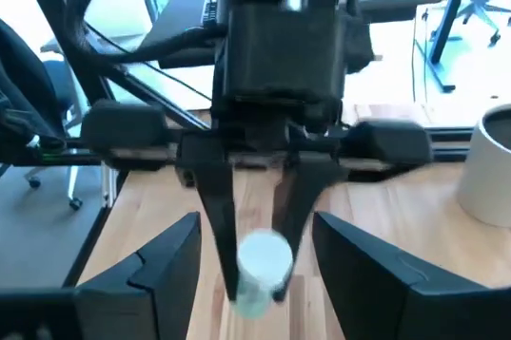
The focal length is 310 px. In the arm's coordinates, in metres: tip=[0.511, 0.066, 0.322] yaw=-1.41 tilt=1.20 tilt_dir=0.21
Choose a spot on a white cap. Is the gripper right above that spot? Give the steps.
White cap: pixel (263, 251)
Spot straight below the gripper: (268, 284)
Error right in the picture ≈ -0.001 m
Error up in the picture ≈ 0.014 m
Picture right, in the arm's axes = (cos(yaw), sin(yaw)) = (cos(-1.41), sin(-1.41)) = (0.160, -0.987)
Picture up, in the arm's axes = (-sin(yaw), cos(yaw)) = (0.987, 0.160)
Move = error right × picture right + error up × picture up = -0.001 × (0.160, -0.987) + 0.014 × (0.987, 0.160) = (0.014, 0.003) m
Target = tip + move = (0.511, 0.066) + (0.014, 0.003) = (0.525, 0.069) m
Length of the move = √(0.014² + 0.003²) = 0.014 m
Lined up (within 0.02 m)? 0.014 < 0.02, so yes
